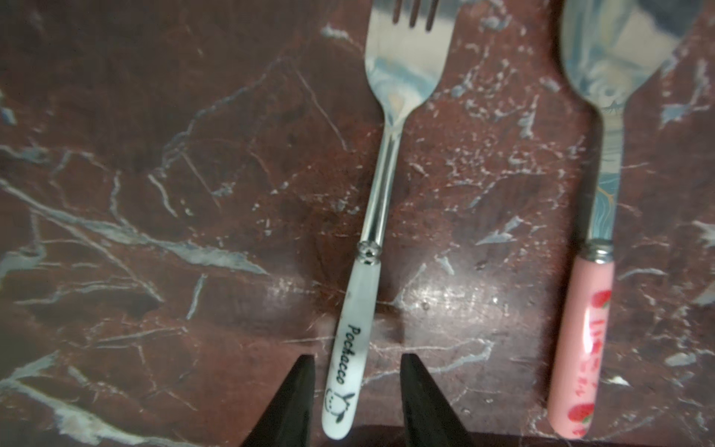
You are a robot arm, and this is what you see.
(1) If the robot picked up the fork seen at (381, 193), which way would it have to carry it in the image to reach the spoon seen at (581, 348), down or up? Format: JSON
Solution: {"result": "down"}
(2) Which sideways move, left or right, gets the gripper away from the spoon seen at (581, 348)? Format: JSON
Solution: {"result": "left"}
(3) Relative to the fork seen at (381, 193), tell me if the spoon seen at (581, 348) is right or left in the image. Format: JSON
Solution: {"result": "right"}
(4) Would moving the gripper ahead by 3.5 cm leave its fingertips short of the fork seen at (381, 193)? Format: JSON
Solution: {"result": false}
